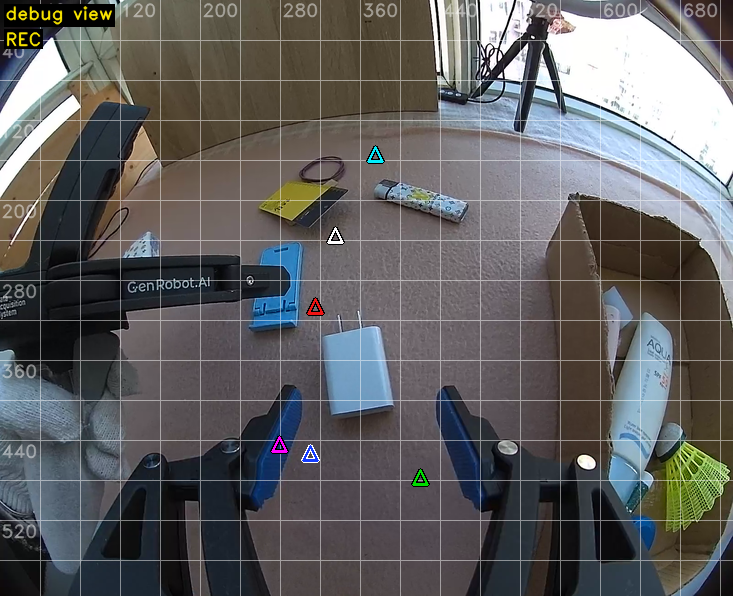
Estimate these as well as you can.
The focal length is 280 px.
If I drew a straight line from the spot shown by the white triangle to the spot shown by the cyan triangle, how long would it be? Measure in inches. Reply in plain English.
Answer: 5.0 in or so.
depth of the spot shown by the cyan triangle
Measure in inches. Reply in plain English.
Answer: Roughly 10.8 in from the viewpoint.
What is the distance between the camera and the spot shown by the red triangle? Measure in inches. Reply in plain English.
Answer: It's about 7.8 in away.
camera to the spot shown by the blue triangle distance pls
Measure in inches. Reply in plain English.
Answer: Its depth is about 6.1 in.
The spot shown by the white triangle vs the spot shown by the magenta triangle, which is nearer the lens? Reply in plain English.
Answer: The spot shown by the magenta triangle is closer.
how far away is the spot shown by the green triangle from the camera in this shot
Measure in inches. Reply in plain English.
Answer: 5.5 in or so.
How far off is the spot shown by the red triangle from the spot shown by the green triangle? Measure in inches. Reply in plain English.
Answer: Looks like 5.2 in.
